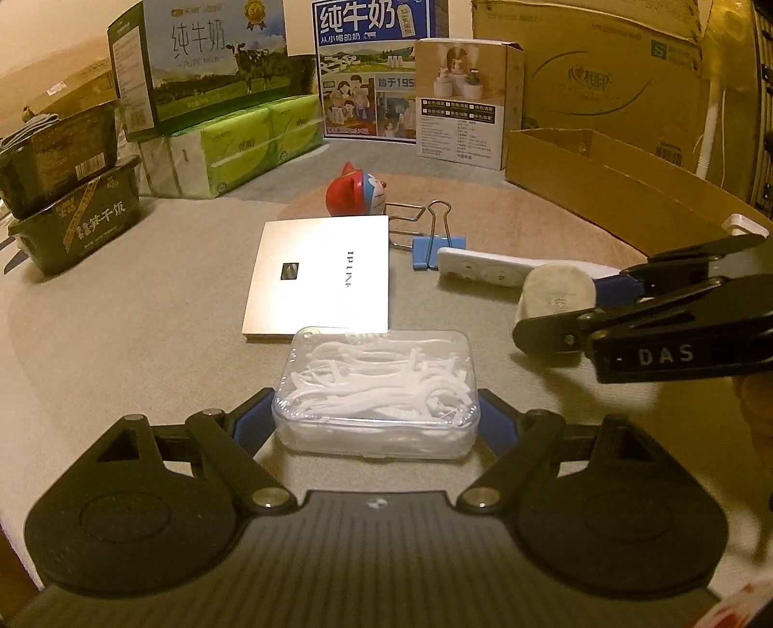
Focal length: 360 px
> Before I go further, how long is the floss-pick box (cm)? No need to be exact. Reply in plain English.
Roughly 8 centimeters.
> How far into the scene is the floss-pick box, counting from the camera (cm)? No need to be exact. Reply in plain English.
Close to 14 centimeters.
